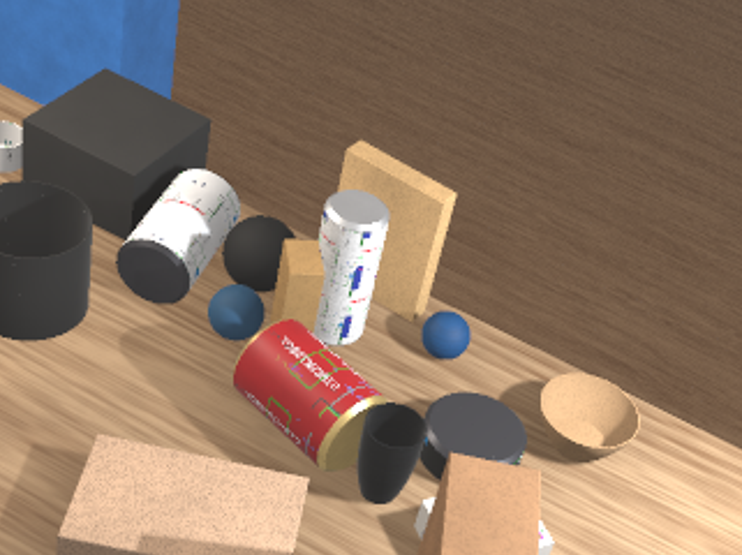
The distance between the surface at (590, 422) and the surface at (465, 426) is 13 centimetres.
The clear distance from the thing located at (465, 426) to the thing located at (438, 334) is 6 centimetres.
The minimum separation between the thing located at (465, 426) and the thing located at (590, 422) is 2 centimetres.
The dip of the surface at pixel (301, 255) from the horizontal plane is 1 deg.
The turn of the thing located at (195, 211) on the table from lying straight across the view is 72 deg.
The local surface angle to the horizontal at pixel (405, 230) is 90 deg.
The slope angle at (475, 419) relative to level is 0 deg.
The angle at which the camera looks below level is 39 deg.
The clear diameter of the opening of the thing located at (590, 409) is 8 centimetres.
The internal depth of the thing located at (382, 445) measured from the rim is 7 centimetres.
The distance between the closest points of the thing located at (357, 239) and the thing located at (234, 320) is 4 centimetres.
